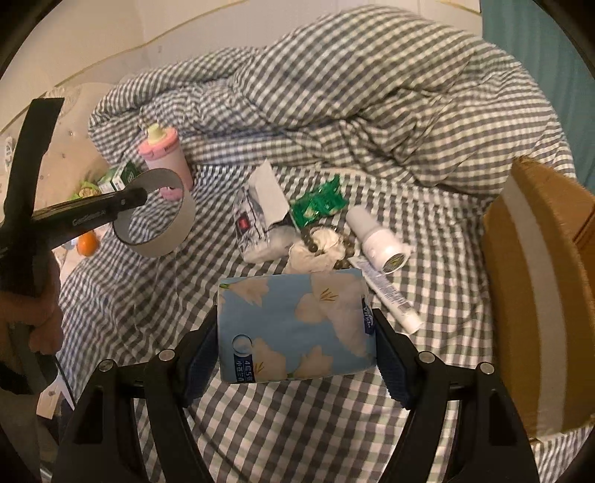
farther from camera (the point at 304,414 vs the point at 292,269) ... The point at 292,269
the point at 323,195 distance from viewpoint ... 0.32 meters
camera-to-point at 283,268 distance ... 0.27 meters
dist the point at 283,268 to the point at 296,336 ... 0.19 meters
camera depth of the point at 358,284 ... 0.10 meters
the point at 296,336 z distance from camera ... 0.09 meters
